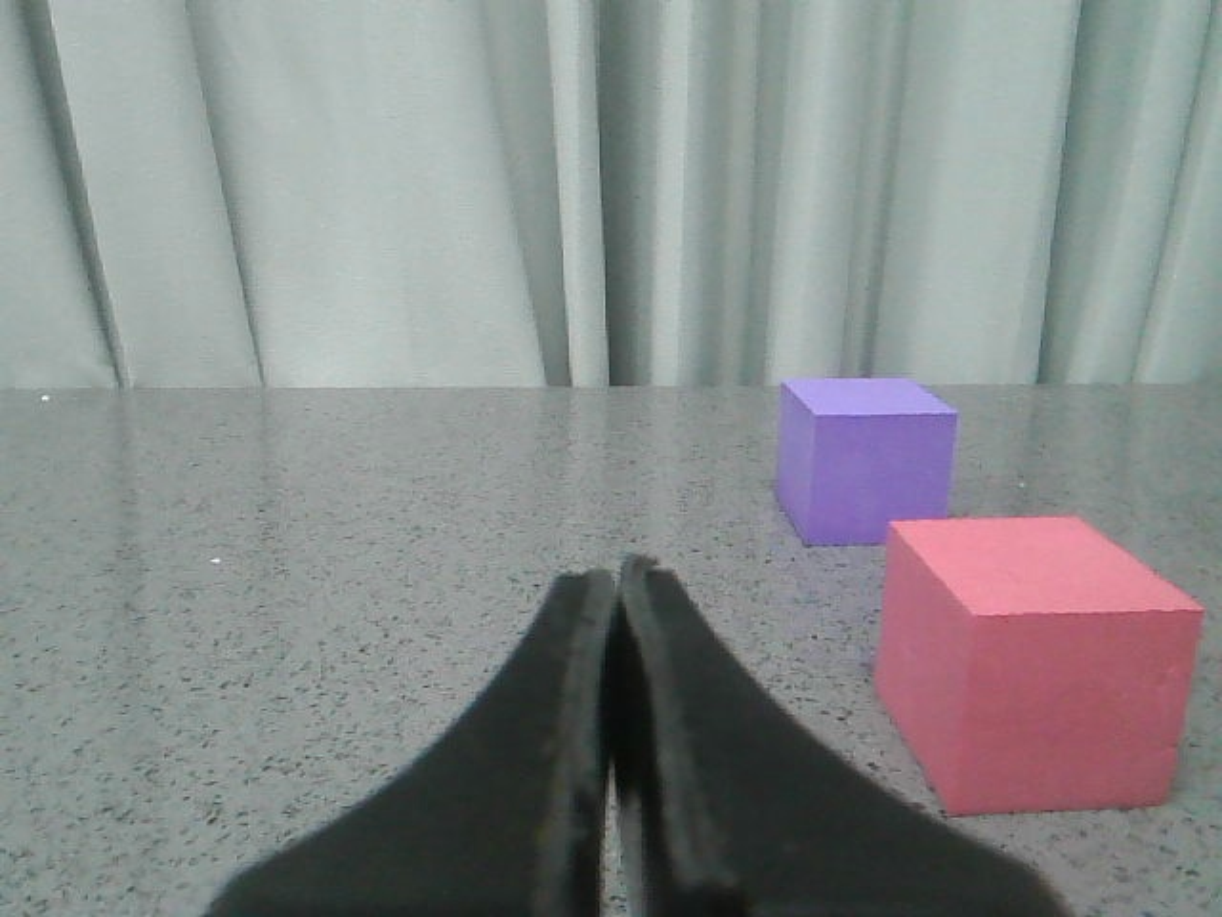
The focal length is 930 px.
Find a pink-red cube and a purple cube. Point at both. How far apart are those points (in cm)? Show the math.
Pink-red cube: pixel (1037, 650), depth ~ 23.5 cm
Purple cube: pixel (867, 444), depth ~ 39.5 cm
Difference across the image ~ 4.7 cm
Depth difference = 39.5 - 23.5 = 16.0 cm
Distance = sqrt(difference across the image**2 + depth difference**2) = sqrt(4.7**2 + 16.0**2) = 16.7 cm
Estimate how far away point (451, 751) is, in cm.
7.2
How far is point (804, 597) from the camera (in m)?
0.363
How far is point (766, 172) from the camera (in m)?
0.661
